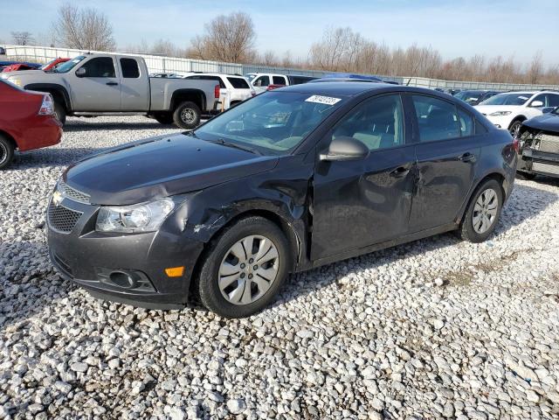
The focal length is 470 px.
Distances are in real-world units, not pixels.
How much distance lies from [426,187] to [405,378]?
78.9 inches

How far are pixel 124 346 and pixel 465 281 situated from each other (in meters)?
3.03

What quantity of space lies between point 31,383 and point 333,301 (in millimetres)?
2170

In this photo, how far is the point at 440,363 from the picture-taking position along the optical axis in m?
3.08

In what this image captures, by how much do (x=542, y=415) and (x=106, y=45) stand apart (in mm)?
65620

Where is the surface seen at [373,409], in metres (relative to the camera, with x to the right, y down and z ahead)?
(0.53, 1.11, 2.64)

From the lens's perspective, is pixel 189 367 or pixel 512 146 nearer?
pixel 189 367

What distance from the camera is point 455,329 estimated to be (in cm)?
351

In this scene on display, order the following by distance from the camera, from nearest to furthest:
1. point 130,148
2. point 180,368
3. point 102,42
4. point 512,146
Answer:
point 180,368 → point 130,148 → point 512,146 → point 102,42

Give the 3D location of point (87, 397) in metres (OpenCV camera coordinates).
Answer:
(-1.06, 1.03, 2.60)

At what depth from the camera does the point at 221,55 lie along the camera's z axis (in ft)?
196

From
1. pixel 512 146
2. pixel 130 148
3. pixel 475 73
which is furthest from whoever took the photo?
pixel 475 73

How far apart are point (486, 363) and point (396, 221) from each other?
57.6 inches

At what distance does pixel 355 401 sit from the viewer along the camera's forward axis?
2.70 metres

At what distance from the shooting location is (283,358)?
3.04m

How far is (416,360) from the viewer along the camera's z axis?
3094 millimetres

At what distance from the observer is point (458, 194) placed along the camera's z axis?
15.6 feet

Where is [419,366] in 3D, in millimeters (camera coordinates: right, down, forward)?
(905, 1006, 3045)

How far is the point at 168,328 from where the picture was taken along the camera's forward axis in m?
3.27

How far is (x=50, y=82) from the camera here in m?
11.7

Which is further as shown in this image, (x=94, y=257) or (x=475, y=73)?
(x=475, y=73)

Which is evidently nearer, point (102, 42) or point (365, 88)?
point (365, 88)

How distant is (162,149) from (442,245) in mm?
3166
